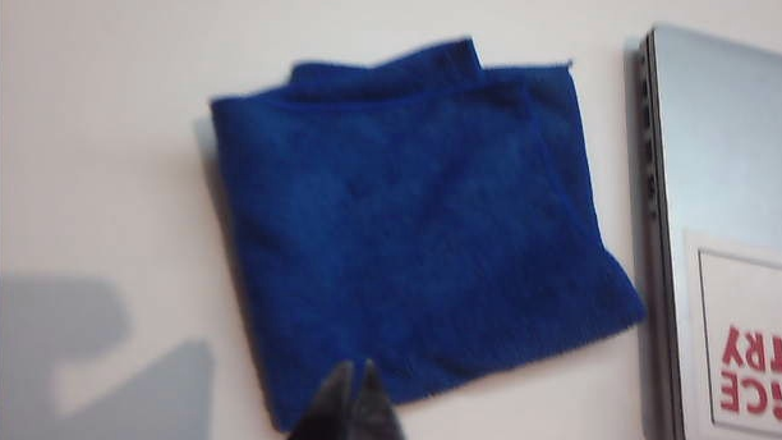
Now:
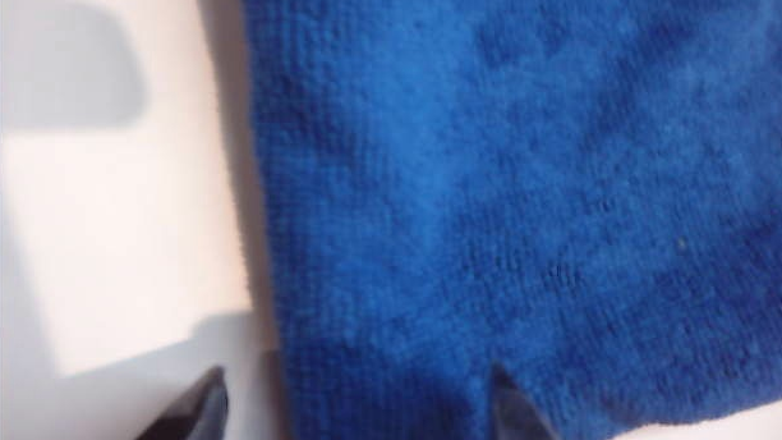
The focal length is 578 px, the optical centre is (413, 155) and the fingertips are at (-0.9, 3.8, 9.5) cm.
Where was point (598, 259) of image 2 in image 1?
[430, 286]
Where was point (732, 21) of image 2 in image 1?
[495, 152]
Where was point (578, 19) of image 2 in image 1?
[405, 168]
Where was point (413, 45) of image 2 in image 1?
[308, 195]
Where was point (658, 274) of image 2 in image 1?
[467, 290]
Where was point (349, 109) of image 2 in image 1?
[275, 227]
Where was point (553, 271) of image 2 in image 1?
[403, 296]
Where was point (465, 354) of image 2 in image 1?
[356, 341]
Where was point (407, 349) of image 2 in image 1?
[320, 339]
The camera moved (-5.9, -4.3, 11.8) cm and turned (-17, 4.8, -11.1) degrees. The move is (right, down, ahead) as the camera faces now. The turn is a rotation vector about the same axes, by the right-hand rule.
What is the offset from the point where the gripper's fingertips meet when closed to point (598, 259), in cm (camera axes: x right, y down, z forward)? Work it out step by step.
Same point in image 1: (430, 286)
Lens distortion: small
Without the rotation = (430, 286) rotated by (17, -4.8, 11.1) degrees = (373, 109)
Shift in x = 373 - 598 = -225 px
Pixels from centre = 373 - 413 = -40 px
Depth = (focal length * move right - pixels from centre * move ahead) / shift = (578 * (-5.9) - (-40) * 11.8) / (-225) = (-3410.2 - (-472)) / (-225) = -2938.2 / (-225) = 13.1 cm
Right of the camera = (x - centre x) * depth / focal length = (598 - 413) * 13.1 / 578 = 4.2 cm
Down from the camera = (y - centre y) * depth / focal length = (259 - 155) * 13.1 / 578 = 2.4 cm
From the fingertips = (right, down, depth) - fingertips = (4.2, 2.4, 13.1) - (-0.9, 3.8, 9.5) = (5.1, -1.4, 3.6) cm
Between the fingers? no
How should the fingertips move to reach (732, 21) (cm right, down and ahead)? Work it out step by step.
Same point in image 1: (495, 152)
Lens distortion: small
Without the rotation = (495, 152) rotated by (17, -4.8, 11.1) degrees = (465, -11)
Shift in x = 465 - 732 = -267 px
Pixels from centre = 465 - 413 = 52 px
Depth = (focal length * move right - pixels from centre * move ahead) / shift = (578 * (-5.9) - 52 * 11.8) / (-267) = (-3410.2 - 613.6) / (-267) = -4023.8 / (-267) = 15.1 cm
Right of the camera = (x - centre x) * depth / focal length = (732 - 413) * 15.1 / 578 = 8.3 cm
Down from the camera = (y - centre y) * depth / focal length = (21 - 155) * 15.1 / 578 = -3.5 cm
From the fingertips = (right, down, depth) - fingertips = (8.3, -3.5, 15.1) - (-0.9, 3.8, 9.5) = (9.2, -7.3, 5.6) cm
Between the fingers? no
